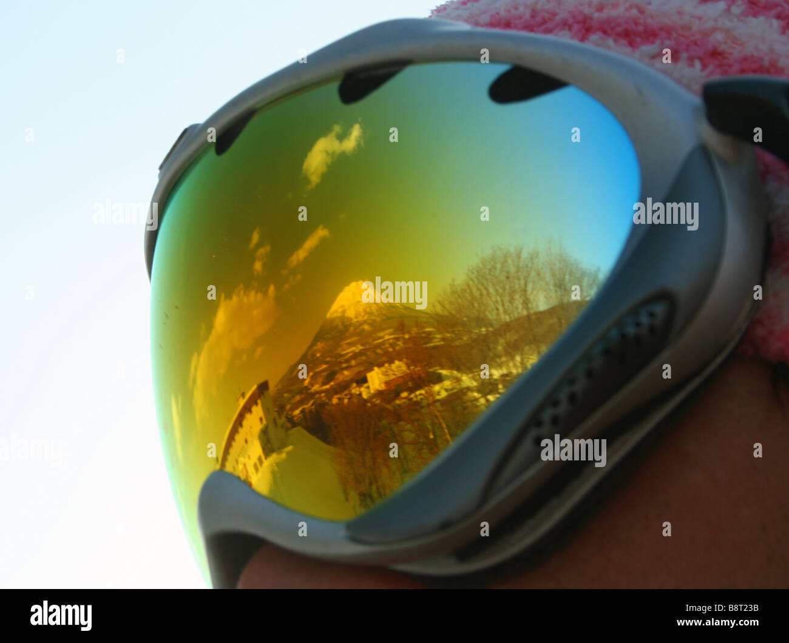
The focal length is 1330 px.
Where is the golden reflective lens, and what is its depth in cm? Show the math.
Location: (376, 279)
Endpoints: (163, 441), (601, 105)
Span in the image = √((601 − 163)² + (441 − 105)²) = 552 px
Actual span ≈ 12.5 cm
Depth = focal length × actual span ÷ span in the image = 1330 × 12.5 ÷ 552 = 30.1 cm
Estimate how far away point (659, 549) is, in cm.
27.2
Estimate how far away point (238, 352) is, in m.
0.32
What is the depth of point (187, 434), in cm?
33.4
